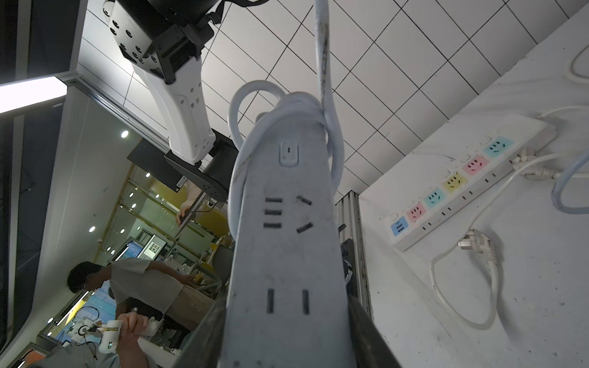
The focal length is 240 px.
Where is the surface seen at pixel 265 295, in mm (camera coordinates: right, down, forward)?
(-11, 37, 87)

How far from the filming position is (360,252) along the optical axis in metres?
0.602

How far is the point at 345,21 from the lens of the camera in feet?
1.880

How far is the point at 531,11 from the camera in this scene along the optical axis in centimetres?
52.0

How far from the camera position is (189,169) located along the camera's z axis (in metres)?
0.426

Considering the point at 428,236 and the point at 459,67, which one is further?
the point at 459,67

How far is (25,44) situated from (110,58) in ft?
5.172

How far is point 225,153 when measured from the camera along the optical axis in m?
0.438

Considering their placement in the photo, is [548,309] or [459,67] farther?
[459,67]

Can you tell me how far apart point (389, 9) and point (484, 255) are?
0.516m

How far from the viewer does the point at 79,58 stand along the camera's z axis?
2.285 ft

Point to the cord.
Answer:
(321, 53)

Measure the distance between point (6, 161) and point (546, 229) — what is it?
3270 millimetres

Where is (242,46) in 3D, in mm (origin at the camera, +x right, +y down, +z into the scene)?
(-142, -348, 630)

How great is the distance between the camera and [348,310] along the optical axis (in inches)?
3.44

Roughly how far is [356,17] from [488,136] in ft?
1.242

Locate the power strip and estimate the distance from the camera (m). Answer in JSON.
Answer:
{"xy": [285, 242], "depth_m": 0.101}

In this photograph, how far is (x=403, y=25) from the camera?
56.3 cm
